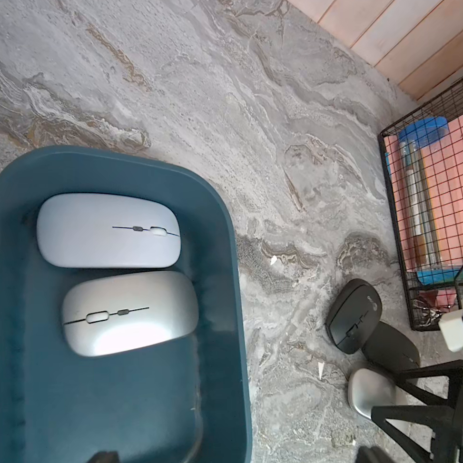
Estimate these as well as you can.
Scanning upward from the bottom edge of the image, which of the pale bluish-white mouse at (107, 231) or the silver-grey mouse at (131, 312) do you hit last?
=> the pale bluish-white mouse
Should the camera pan right to bring the storage box at (111, 166) to the centre of the shot?
=> no
